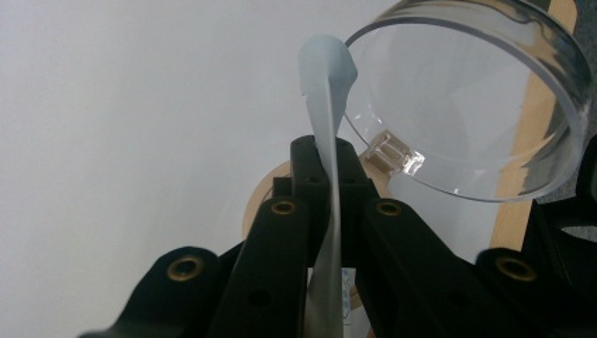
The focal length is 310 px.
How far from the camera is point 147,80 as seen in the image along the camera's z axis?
264 mm

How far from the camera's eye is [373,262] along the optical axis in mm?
70

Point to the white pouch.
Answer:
(324, 85)

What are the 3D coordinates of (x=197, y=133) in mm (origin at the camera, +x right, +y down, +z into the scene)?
(-85, -30, 257)

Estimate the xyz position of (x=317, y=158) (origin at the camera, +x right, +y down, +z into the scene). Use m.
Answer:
(0.006, -0.004, 0.104)

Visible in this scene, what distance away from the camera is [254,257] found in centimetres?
6.2

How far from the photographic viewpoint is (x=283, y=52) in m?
0.27

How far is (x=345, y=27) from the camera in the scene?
0.876 feet

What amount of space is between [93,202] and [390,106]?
0.809ft

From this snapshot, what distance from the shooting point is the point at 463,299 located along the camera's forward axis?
0.175 feet

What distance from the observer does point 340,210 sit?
0.286 feet

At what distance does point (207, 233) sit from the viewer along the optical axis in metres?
0.25

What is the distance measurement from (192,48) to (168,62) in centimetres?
2.4

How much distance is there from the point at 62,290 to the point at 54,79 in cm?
17.9

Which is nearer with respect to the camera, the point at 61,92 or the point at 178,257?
the point at 178,257

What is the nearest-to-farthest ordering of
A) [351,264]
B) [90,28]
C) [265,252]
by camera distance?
[265,252], [351,264], [90,28]

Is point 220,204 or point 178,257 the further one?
point 220,204

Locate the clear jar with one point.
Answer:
[486,106]

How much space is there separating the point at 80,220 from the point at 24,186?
5.8 cm
